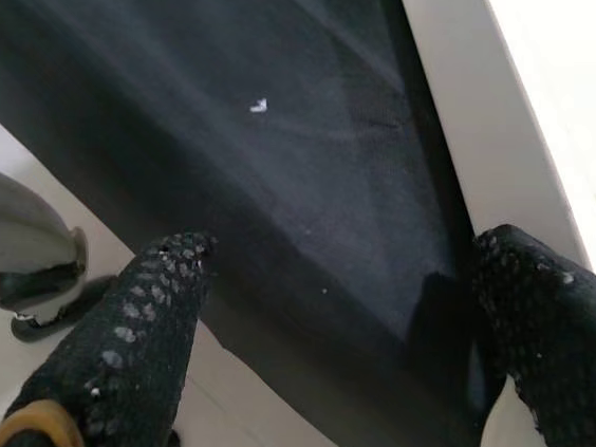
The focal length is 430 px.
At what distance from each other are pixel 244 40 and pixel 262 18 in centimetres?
1.2

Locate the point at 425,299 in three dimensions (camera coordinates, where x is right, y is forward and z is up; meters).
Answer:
(0.033, 0.109, -0.020)

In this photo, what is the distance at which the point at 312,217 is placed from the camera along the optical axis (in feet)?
0.379

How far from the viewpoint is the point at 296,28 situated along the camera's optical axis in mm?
140

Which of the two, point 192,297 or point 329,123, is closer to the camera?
point 192,297

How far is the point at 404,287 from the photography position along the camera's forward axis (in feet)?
0.364

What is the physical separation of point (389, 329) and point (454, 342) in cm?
1.6

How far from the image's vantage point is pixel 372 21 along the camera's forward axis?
0.479 ft

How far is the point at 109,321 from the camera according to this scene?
0.064 meters

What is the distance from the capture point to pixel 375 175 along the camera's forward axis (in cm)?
12.3

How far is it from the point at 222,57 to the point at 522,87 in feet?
0.278

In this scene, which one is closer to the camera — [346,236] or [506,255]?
[506,255]

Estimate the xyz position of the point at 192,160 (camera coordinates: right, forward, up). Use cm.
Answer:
(-2.9, 11.8, 1.7)

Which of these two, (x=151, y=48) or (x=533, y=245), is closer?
(x=533, y=245)

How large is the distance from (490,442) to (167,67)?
5.01 inches

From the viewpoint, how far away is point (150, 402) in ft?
0.218

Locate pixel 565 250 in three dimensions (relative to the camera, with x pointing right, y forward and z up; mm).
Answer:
(54, 85, -6)

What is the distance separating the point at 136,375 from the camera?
0.207ft

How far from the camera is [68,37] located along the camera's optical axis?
126 mm

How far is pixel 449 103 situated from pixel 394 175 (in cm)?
2.5

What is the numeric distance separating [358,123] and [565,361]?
85 millimetres
